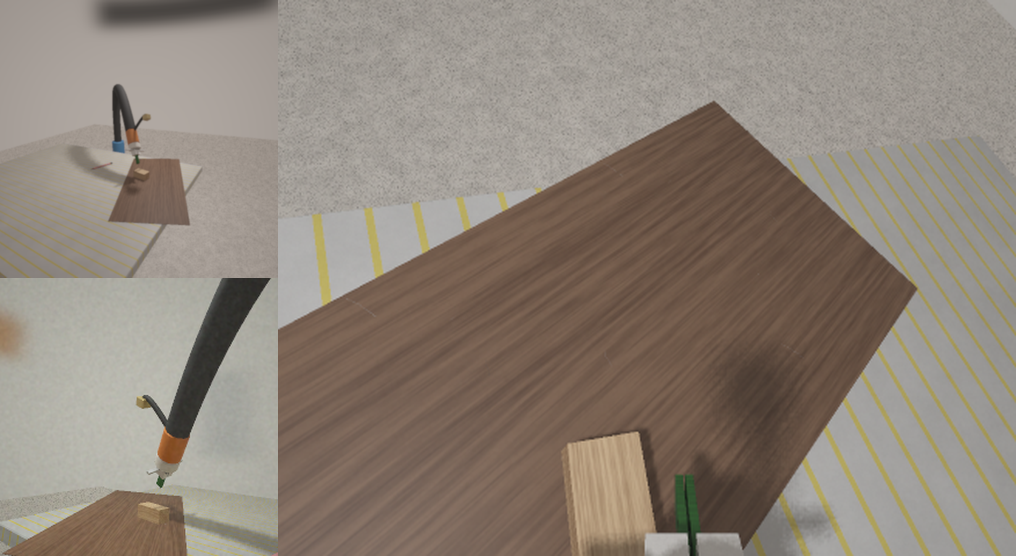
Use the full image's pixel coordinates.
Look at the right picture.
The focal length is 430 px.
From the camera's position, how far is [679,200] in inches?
14.07

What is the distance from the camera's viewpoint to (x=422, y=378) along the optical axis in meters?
0.243

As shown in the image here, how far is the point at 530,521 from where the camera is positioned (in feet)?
0.735

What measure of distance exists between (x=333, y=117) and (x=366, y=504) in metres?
1.597

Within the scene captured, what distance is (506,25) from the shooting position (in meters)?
1.834

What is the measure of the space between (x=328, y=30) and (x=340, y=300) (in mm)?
1847

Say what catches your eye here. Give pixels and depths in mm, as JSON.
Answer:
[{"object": "block", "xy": [607, 508], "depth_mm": 209}]

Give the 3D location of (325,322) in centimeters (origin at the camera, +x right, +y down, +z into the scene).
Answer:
(-17.9, 2.5, 24.3)

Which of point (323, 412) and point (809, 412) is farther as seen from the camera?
point (809, 412)

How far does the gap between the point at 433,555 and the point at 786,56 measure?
265.0 centimetres

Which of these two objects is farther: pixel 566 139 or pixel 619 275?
pixel 566 139

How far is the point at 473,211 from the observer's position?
0.991ft

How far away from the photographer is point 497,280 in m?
0.282

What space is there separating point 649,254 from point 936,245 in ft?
0.993

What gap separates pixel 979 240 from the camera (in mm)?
448

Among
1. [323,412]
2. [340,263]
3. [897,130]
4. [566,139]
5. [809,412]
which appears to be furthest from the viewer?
[897,130]

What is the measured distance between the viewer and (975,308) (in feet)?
1.301

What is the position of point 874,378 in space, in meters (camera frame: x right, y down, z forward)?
(0.176, 0.077, 0.328)
